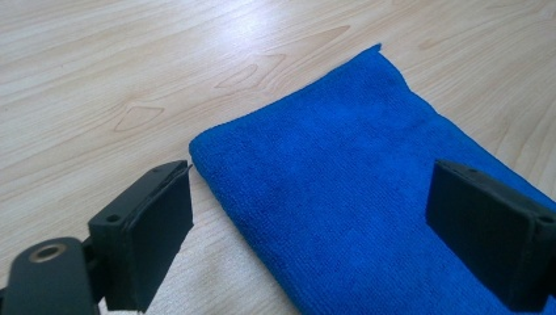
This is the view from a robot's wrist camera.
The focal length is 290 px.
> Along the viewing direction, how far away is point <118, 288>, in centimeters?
Around 6.5 cm
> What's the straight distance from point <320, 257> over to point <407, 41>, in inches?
Around 8.0 in
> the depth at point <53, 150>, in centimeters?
Around 15.9 cm
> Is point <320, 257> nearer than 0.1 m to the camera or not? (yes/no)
No
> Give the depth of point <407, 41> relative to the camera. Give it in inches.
Around 9.6 in
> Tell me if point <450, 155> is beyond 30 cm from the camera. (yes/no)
No
